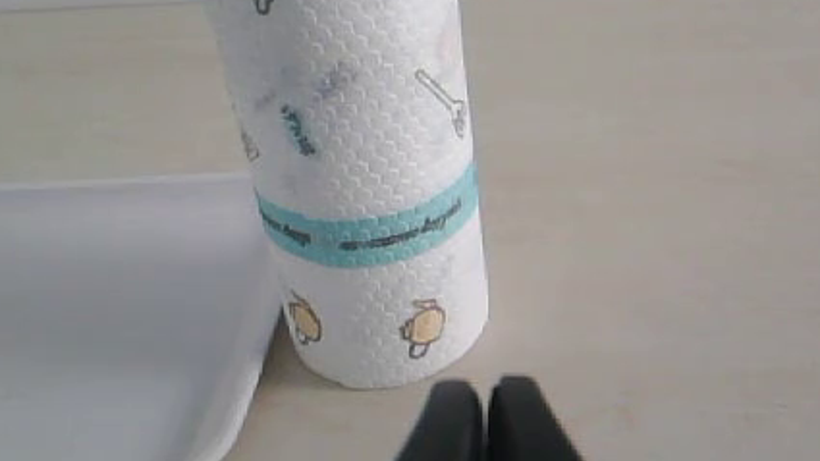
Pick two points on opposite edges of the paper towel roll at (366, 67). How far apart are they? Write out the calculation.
Physical span ≈ 7.5 cm
Endpoints: (229, 82), (461, 58)
Span in the image = √((461 - 229)² + (82 - 58)²) = 233 px
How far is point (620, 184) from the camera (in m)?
0.46
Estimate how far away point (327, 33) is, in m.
0.28
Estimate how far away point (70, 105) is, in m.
0.59
